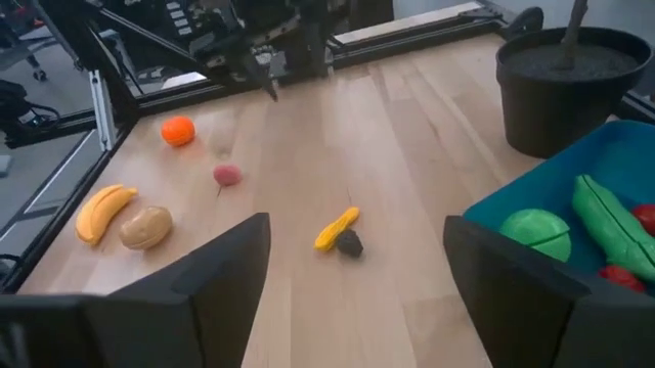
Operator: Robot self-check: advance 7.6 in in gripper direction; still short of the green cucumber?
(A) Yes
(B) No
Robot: (B)
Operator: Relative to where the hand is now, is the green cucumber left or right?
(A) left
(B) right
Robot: (B)
